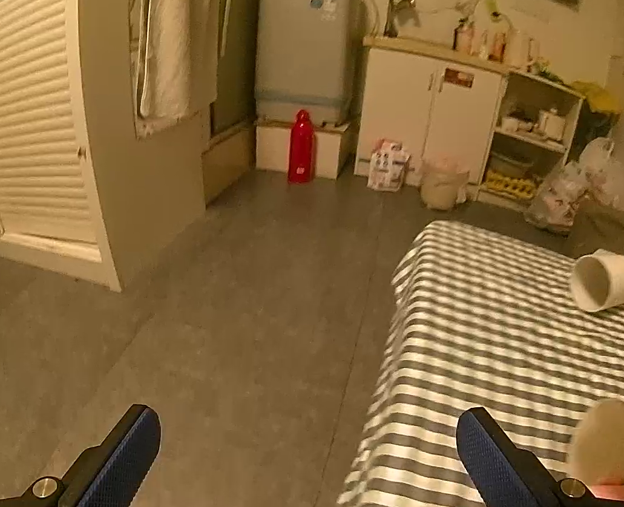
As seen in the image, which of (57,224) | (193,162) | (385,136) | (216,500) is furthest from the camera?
(385,136)

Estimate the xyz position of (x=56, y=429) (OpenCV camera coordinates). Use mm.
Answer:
(-620, 399, 667)

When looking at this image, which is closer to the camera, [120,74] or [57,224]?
[120,74]

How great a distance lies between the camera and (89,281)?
44.77 inches

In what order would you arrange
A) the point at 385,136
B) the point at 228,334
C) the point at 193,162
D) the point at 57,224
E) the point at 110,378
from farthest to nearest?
the point at 385,136
the point at 193,162
the point at 57,224
the point at 228,334
the point at 110,378

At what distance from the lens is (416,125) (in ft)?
6.101

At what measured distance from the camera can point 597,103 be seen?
5.024 feet

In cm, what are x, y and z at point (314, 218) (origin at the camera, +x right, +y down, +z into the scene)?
(1.0, -15.0, 160.4)

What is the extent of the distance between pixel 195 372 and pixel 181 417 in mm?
135

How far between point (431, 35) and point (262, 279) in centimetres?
180.7

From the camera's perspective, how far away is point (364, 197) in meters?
1.841

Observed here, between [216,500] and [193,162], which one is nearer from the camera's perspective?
[216,500]

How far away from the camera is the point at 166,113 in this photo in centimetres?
109.7

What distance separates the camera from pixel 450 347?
31.2 centimetres

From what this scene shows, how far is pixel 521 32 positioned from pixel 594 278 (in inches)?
74.37

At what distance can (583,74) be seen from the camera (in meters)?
1.679

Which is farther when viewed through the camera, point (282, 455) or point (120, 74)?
point (120, 74)

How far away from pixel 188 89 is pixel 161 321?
0.761 m

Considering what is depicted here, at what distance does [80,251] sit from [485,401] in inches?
49.34

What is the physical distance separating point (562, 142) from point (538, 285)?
6.244 ft

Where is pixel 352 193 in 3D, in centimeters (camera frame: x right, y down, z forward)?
(20.5, -30.5, 187.6)

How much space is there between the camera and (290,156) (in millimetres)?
1906

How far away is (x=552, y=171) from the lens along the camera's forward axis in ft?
6.077
